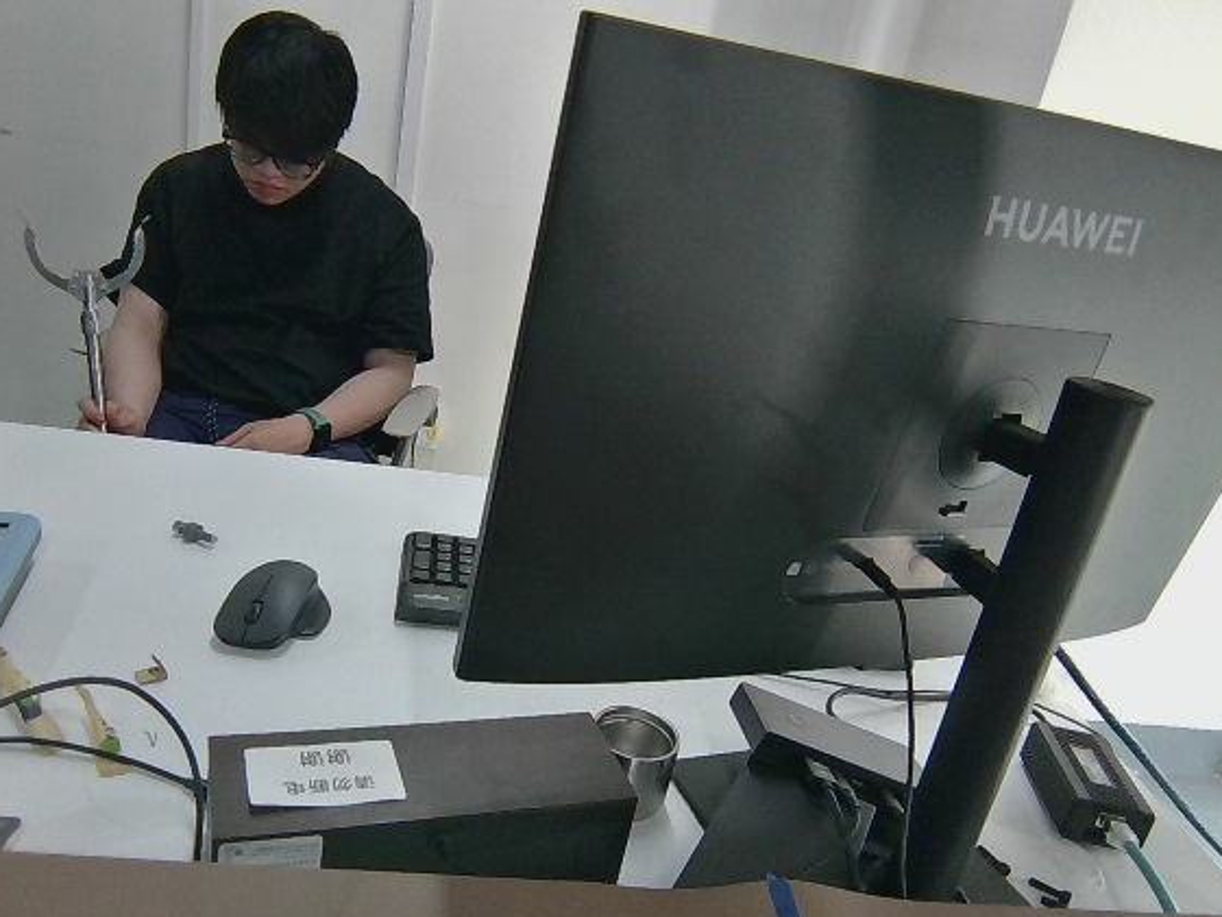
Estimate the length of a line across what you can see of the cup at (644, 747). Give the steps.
Physical size ≈ 6.2 cm
Edges: (628, 707), (664, 796)
Size in the image = √((664 − 628)² + (796 − 707)²) = 96 px
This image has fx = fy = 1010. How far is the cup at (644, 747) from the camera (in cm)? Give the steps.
Depth = focal length × physical size / size in the image = 1010 × 6.2 / 96 = 65.2 cm
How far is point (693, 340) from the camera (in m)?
0.45
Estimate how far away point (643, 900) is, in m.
0.44
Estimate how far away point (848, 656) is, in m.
0.60
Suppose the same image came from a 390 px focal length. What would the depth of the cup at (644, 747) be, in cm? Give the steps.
Depth = focal length × physical size / size in the image = 390 × 6.2 / 96 = 25.2 cm
